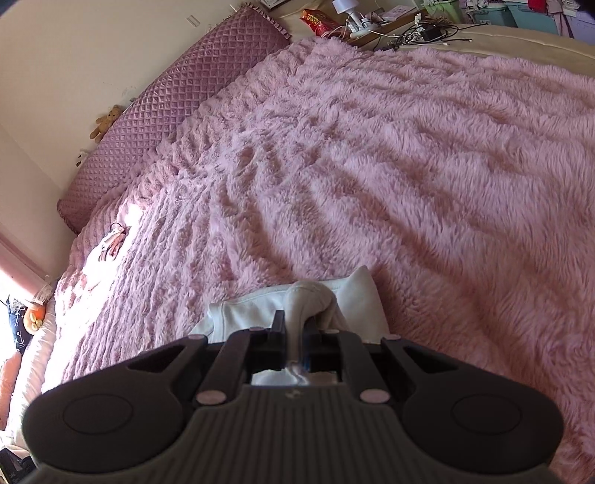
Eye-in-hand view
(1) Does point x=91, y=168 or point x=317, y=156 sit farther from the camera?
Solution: point x=91, y=168
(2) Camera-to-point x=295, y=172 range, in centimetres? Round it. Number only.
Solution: 42
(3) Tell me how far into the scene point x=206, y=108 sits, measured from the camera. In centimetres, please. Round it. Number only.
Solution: 131
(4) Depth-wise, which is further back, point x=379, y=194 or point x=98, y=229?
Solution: point x=98, y=229
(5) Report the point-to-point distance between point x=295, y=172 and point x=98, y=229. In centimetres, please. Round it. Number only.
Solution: 146
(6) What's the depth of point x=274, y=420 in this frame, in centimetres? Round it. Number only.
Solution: 5
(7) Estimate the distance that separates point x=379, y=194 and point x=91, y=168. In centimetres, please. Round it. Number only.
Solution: 197
